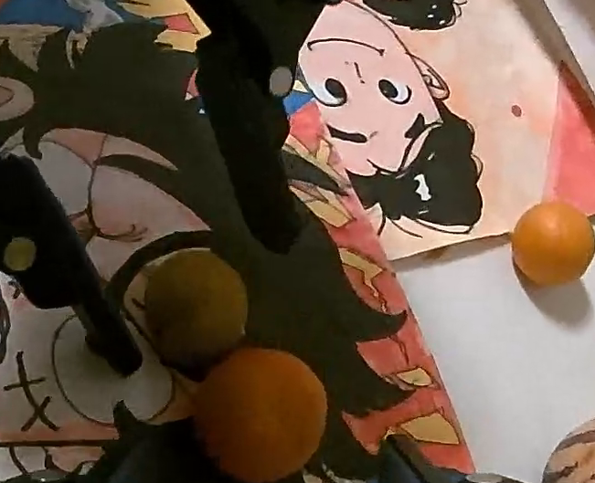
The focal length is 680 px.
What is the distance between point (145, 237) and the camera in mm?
190

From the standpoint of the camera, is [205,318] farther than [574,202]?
No

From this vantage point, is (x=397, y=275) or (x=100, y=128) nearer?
(x=100, y=128)

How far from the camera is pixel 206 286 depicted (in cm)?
16.9

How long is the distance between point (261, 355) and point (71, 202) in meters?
0.07

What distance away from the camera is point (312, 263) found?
0.701 ft

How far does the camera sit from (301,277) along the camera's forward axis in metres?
0.21

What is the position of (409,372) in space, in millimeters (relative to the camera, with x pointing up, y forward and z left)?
(-41, 212, -35)

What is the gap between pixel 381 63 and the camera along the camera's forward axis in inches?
11.26

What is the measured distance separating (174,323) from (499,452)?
0.410 ft

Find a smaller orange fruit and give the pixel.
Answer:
(552, 244)

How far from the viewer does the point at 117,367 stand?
0.551 ft

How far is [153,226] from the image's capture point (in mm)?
193

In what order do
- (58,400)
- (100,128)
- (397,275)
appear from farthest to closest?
(397,275)
(100,128)
(58,400)

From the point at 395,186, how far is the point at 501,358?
75 mm

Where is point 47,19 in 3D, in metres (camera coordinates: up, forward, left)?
(0.076, 0.213, 0.083)

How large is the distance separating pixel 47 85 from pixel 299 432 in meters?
0.13

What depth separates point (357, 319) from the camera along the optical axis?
212 mm
